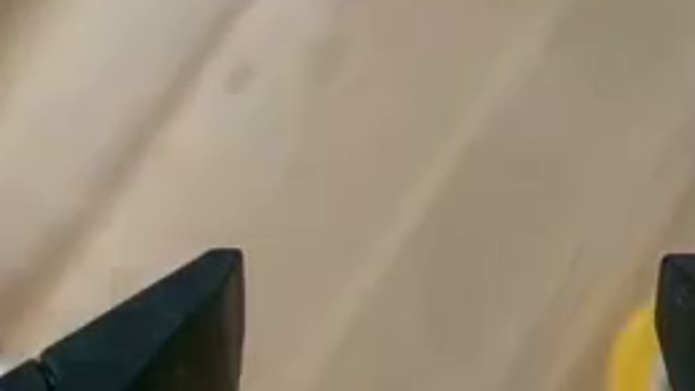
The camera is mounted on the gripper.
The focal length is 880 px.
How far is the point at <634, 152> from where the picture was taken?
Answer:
26 cm.
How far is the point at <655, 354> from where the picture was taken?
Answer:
24 cm.
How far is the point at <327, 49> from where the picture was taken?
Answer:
28 cm.
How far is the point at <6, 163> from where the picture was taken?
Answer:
30 cm.
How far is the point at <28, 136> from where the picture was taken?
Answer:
30 cm.
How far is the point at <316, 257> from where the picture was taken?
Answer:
28 cm.
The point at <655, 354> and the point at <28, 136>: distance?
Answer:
21 cm.
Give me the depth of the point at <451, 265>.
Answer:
27 cm.
